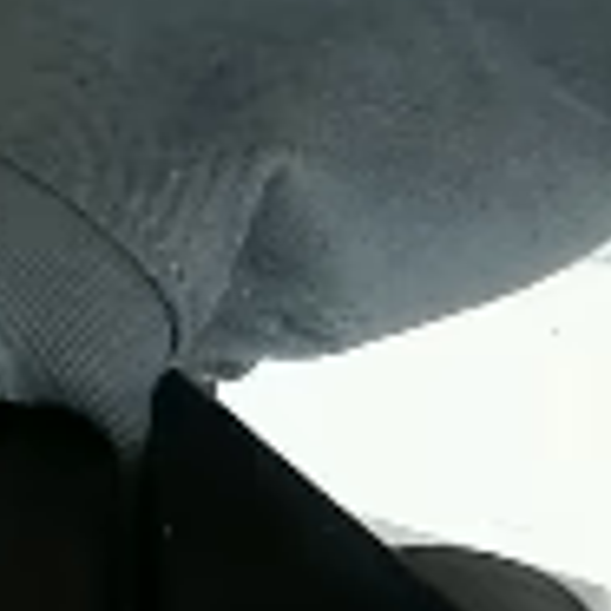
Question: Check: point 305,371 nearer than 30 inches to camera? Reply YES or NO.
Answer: YES

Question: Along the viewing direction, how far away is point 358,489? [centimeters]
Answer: approx. 43.3 centimeters

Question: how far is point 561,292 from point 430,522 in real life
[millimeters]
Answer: approx. 84 millimeters

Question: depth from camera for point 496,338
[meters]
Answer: approx. 0.405 meters

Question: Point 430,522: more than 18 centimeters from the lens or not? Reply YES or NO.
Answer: YES

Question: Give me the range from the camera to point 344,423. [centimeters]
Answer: approx. 42.1 centimeters

